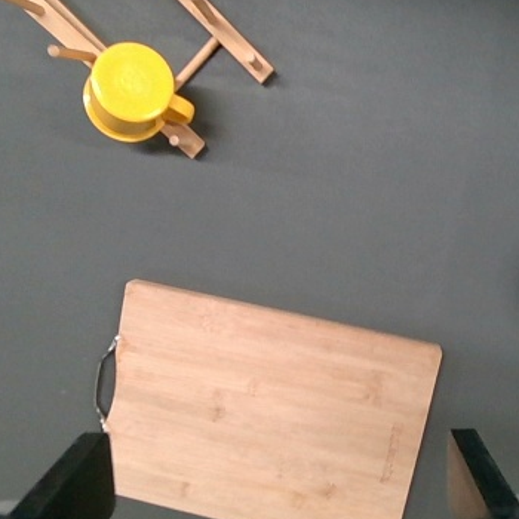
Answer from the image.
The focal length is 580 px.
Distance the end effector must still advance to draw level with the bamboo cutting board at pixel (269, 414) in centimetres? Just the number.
42.3
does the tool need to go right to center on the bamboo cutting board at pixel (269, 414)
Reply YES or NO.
NO
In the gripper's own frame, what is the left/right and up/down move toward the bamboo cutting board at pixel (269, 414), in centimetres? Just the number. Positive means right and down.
(-4.2, 14.6)
